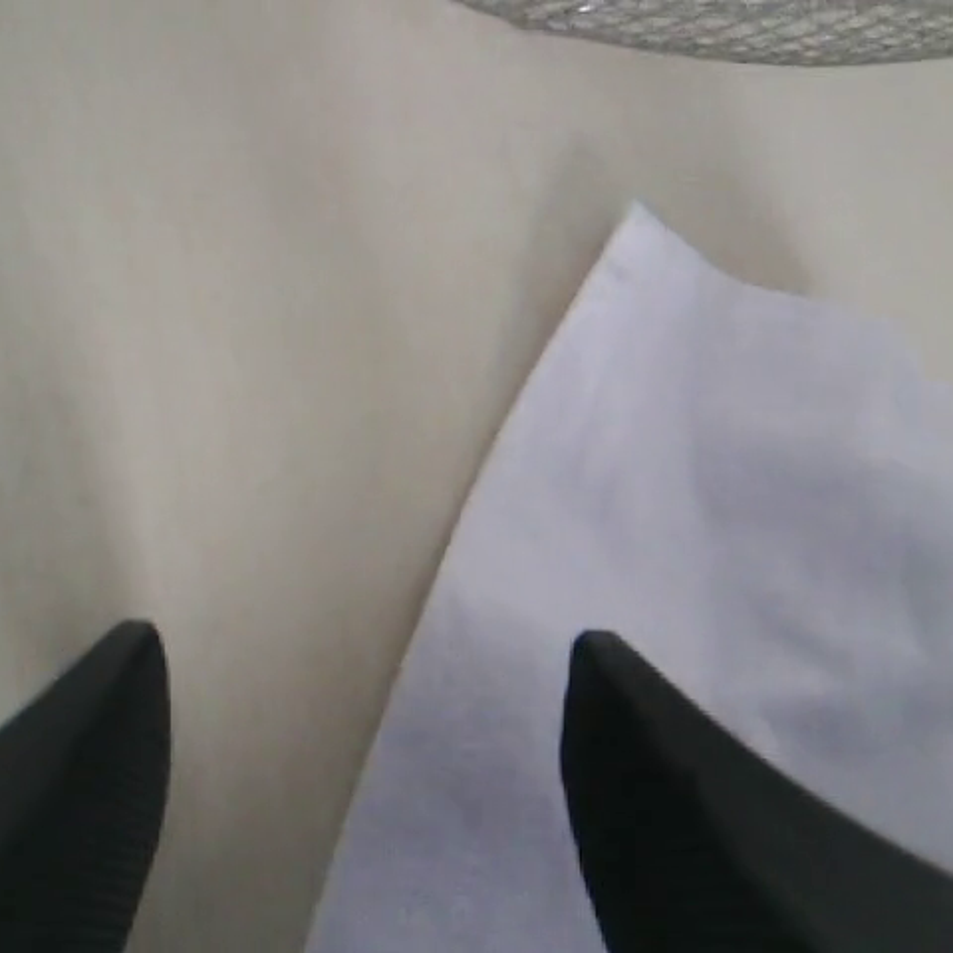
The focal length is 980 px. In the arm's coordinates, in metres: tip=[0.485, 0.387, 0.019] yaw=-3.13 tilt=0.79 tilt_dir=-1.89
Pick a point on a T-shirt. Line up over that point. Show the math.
T-shirt: at (737, 598)
Where the gripper would land: (329, 711)
Offset right in the image ≈ 0.070 m
Offset up in the image ≈ 0.021 m
Image right, in the arm's axes = (cos(yaw), sin(yaw)) = (cos(-3.13), sin(-3.13)) = (-1.000, -0.012)
Image up, in the arm's axes = (-sin(yaw), cos(yaw)) = (0.012, -1.000)
Move = offset right · image right + offset up · image up = 0.070 · (-1.000, -0.012) + 0.021 · (0.012, -1.000) = (-0.070, -0.022) m
New position = tip + move = (0.485, 0.387) + (-0.070, -0.022) = (0.415, 0.365) m
Length of the move = √((-0.070)² + (-0.022)²) = 0.073 m
Already lined up (within 0.02 m)? 0.073 ≥ 0.02, so no
